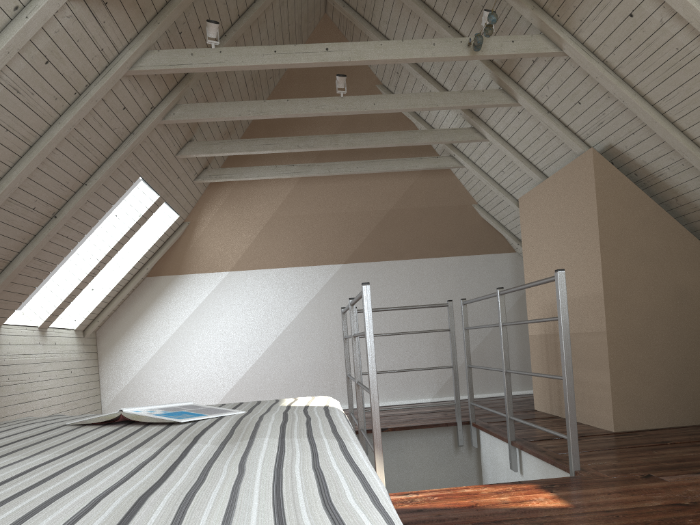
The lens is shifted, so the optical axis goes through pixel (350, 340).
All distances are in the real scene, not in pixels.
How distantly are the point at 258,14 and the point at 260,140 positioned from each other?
789mm

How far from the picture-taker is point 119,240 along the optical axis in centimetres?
415

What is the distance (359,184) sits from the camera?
495 cm

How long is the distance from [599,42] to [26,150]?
8.36 ft

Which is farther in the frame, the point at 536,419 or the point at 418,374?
the point at 418,374

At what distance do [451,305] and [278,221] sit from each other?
1.81m

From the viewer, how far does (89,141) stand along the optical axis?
2.93 meters

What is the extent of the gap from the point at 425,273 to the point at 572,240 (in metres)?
1.97

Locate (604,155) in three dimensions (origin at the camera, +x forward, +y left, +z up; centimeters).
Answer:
(334, -142, 103)

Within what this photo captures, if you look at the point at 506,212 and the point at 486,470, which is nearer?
the point at 486,470

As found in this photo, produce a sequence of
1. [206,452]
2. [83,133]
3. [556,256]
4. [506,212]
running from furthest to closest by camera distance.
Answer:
1. [506,212]
2. [556,256]
3. [83,133]
4. [206,452]

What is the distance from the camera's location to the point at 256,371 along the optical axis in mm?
5316

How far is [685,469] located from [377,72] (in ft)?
11.2

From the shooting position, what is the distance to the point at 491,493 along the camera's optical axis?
2205 millimetres

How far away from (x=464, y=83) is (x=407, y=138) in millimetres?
491

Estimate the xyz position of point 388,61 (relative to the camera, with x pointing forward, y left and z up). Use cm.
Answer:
(278, -18, 129)

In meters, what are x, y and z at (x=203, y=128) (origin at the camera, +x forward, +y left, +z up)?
(3.92, 0.96, 1.39)

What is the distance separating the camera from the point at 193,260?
205 inches

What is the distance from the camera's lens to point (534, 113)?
133 inches

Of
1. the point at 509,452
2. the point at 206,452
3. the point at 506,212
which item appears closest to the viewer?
the point at 206,452

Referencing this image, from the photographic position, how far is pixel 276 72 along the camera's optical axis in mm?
4258

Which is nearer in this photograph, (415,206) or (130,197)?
(130,197)

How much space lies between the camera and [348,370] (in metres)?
3.93
